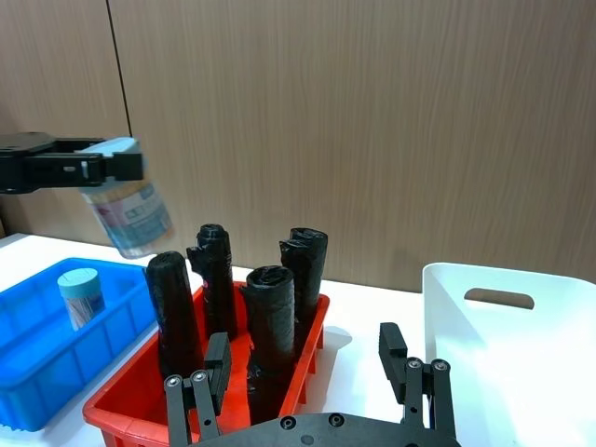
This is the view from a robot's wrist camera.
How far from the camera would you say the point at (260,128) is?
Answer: I'd estimate 23.5 inches.
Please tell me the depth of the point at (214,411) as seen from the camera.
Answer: Roughly 4.8 inches.
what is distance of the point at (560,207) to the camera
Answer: Around 19.6 inches.
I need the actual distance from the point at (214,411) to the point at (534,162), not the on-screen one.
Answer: Somewhere around 20.7 inches.
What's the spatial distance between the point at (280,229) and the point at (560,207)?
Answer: Roughly 16.5 inches in a straight line.
